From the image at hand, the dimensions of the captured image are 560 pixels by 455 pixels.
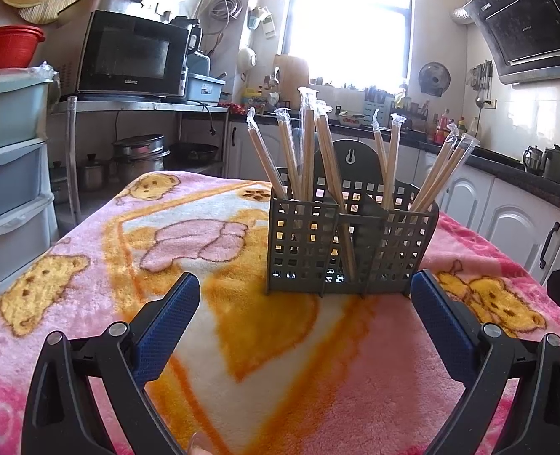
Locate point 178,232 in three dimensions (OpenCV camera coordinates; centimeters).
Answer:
(-15.4, 0.9, 37.4)

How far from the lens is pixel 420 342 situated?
206mm

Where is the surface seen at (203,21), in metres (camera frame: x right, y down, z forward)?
(-0.593, -1.454, 1.371)

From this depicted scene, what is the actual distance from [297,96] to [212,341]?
2.06m

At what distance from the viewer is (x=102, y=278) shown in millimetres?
245

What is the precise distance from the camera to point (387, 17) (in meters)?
1.59

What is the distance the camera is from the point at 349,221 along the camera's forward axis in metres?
0.24

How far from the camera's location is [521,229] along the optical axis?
50.8cm

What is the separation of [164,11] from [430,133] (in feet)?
6.76

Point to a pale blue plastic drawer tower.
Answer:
(3, 157)

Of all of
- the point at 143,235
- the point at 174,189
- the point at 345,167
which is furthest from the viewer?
the point at 174,189

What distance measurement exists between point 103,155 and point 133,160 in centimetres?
32.4

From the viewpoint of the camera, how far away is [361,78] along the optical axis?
1.84m

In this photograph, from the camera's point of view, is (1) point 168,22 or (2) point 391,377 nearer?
(2) point 391,377

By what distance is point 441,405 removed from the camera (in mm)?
138

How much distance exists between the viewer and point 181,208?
0.46 m

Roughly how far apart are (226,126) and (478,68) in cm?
200.6

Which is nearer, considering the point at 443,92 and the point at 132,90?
the point at 132,90
